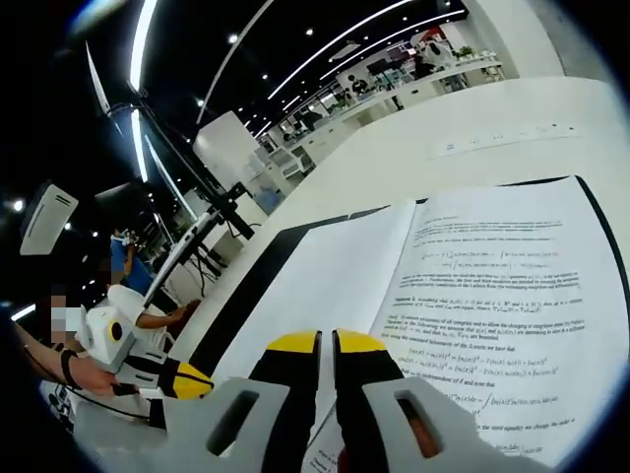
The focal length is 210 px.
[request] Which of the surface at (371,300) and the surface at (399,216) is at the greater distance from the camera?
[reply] the surface at (399,216)
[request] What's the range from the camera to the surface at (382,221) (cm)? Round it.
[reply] about 22 cm
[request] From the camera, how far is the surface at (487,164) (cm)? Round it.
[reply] about 18 cm
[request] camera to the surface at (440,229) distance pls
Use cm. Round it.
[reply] about 15 cm
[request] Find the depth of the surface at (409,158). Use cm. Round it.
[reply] about 31 cm
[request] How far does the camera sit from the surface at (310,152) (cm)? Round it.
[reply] about 270 cm
